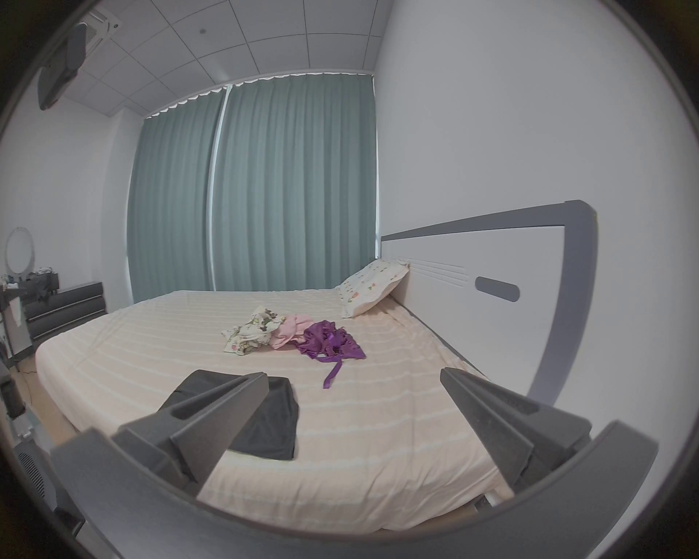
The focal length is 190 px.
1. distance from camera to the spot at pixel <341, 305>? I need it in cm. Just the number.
118.3
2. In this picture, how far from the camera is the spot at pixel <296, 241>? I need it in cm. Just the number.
183.5
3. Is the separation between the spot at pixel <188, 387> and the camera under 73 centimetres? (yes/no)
yes
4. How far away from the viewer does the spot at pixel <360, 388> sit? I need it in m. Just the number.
0.458
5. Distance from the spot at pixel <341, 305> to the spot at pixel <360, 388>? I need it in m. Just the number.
0.741
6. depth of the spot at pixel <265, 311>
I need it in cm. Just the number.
74.7
